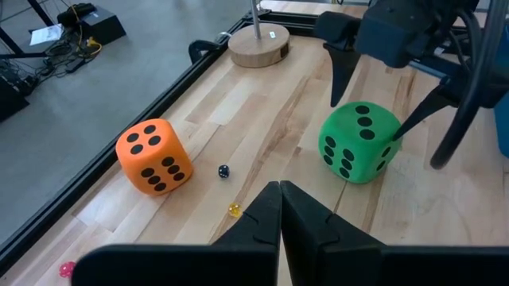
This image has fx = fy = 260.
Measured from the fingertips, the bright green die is 22 cm away.
